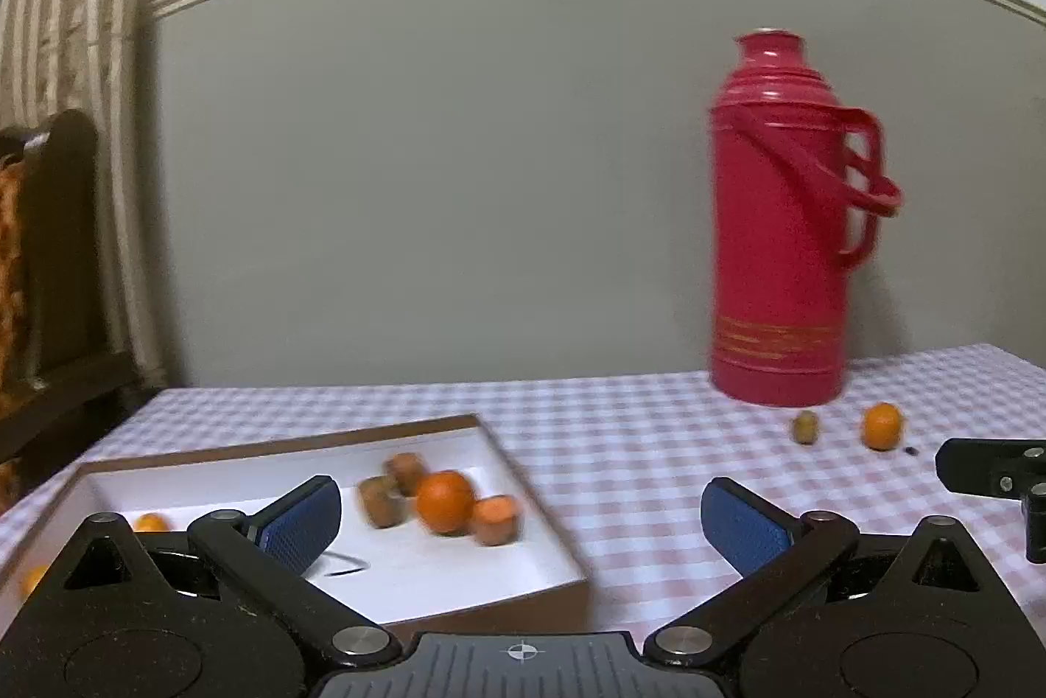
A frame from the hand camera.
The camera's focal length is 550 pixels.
[INFO] tall red thermos (x, y): (789, 222)
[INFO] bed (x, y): bed not found
[INFO] the orange at (444, 500) measured width: 37 mm
[INFO] brownish-green fruit position in the image: (805, 426)
